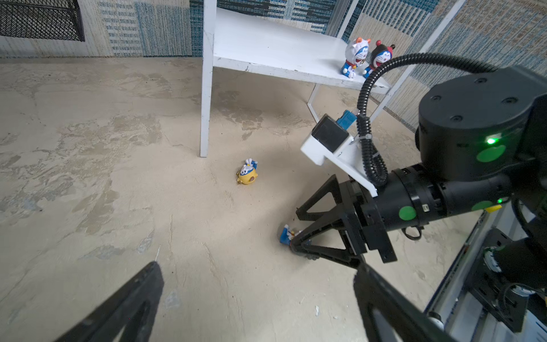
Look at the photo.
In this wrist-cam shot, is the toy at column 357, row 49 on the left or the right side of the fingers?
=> right
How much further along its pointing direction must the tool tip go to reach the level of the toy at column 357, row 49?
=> 23.0 cm
